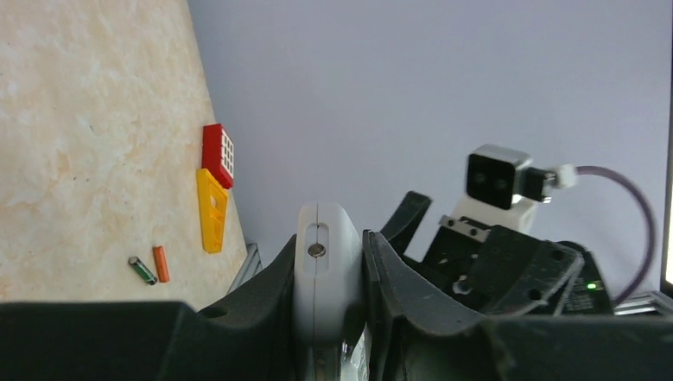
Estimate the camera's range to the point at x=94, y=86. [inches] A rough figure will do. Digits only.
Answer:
15
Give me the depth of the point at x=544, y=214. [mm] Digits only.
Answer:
837
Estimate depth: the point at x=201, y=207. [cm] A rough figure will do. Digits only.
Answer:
59
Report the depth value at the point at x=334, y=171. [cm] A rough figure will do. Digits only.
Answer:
81
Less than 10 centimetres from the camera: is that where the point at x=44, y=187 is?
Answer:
no
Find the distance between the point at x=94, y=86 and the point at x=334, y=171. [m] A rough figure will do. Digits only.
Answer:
0.50
